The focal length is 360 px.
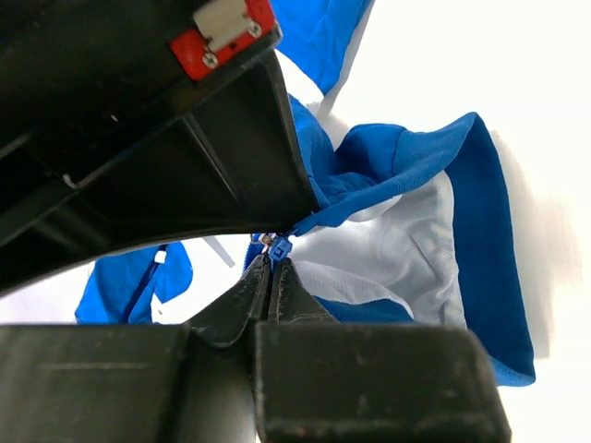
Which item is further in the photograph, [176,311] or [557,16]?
[176,311]

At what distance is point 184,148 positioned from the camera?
9.3 centimetres

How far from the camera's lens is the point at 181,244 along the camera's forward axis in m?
0.478

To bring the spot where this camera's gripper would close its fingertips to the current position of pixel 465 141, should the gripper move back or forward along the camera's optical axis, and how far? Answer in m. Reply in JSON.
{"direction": "forward", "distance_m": 0.130}

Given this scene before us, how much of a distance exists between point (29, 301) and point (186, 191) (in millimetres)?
592

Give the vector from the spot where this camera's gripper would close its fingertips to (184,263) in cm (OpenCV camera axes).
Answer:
(-13.1, 3.4, 32.5)

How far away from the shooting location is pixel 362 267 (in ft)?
1.089

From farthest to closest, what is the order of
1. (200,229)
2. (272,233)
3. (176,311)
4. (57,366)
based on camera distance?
(176,311), (272,233), (200,229), (57,366)

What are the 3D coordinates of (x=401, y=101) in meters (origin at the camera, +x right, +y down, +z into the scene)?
(0.102, -0.112, 0.328)

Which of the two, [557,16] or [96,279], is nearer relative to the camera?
[557,16]

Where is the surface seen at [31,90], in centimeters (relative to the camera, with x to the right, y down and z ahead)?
(-3.9, -2.1, 5.5)

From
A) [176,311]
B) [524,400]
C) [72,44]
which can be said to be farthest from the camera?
[176,311]

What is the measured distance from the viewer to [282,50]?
38.6 centimetres

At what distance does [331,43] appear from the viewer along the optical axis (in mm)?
345

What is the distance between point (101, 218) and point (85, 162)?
27mm

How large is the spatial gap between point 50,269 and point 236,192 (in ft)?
0.176

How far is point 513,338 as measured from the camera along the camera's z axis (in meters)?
0.261

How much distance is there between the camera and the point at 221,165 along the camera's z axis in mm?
103

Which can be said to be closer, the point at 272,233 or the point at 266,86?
the point at 266,86

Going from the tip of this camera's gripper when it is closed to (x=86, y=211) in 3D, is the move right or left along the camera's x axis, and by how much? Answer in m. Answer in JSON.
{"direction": "left", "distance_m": 0.043}

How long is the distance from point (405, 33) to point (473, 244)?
0.652 ft

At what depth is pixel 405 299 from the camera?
12.31 inches

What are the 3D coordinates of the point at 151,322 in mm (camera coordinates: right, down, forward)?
(-184, 131, 485)

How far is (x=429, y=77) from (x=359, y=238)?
0.154 meters

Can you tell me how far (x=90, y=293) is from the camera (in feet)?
1.642

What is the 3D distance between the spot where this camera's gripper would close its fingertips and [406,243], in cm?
19.9

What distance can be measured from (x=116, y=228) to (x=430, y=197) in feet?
0.817
